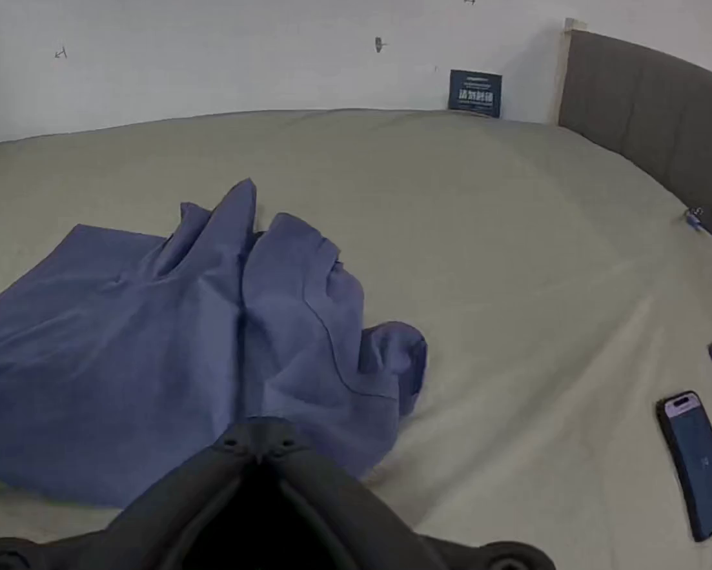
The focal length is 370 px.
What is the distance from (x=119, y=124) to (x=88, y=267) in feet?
2.842

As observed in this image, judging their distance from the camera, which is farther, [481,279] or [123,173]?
[123,173]

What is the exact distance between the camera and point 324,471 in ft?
0.267

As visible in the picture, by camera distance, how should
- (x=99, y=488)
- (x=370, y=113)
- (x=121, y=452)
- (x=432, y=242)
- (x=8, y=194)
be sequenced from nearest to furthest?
(x=99, y=488), (x=121, y=452), (x=432, y=242), (x=8, y=194), (x=370, y=113)

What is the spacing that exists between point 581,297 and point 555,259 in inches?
2.71

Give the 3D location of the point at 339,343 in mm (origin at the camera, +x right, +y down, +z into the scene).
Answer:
(-11, 42, 265)

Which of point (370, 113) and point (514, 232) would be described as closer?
point (514, 232)

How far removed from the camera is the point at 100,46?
73.6 centimetres

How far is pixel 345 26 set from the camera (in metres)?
0.849

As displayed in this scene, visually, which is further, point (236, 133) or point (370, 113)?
point (370, 113)

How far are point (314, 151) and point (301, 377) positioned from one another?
52.6cm

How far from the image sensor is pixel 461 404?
0.283 metres

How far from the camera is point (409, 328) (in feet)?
0.968

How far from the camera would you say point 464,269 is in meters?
0.407

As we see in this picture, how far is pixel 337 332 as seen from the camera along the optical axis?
0.891 feet

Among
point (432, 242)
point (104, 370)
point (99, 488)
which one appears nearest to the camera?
point (99, 488)

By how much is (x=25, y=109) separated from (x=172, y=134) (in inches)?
27.84

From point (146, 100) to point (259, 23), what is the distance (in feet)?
1.367

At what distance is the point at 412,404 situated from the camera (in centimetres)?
27.7

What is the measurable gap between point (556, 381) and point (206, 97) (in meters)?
1.068

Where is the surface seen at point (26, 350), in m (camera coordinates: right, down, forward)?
(-0.299, 0.069, 0.241)

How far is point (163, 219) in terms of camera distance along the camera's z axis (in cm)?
44.2

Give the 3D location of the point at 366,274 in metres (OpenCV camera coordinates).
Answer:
(0.011, -0.011, 0.388)
